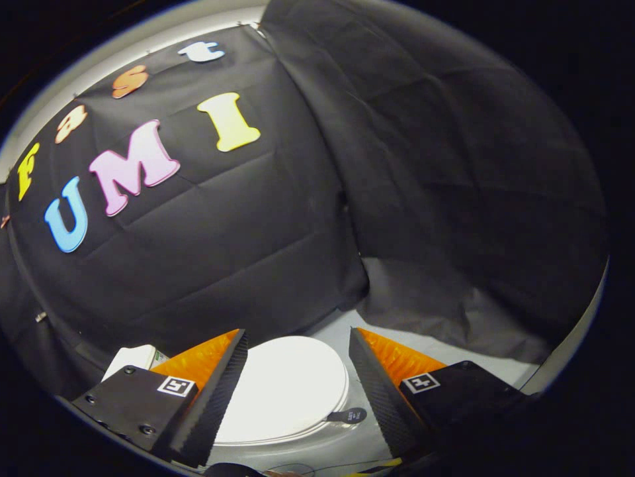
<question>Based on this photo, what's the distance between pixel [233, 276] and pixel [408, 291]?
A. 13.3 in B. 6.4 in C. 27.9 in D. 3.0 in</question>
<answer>C</answer>
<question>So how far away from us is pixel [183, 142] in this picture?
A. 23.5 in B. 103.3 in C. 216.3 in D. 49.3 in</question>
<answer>A</answer>
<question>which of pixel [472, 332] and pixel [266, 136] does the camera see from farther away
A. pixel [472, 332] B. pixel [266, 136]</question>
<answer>B</answer>
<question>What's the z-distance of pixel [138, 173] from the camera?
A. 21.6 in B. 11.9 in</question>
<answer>A</answer>
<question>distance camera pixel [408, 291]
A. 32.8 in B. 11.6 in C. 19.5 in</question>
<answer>A</answer>
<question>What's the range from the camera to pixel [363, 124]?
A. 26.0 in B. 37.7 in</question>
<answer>A</answer>
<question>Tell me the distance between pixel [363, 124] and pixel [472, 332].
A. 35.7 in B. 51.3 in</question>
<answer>A</answer>
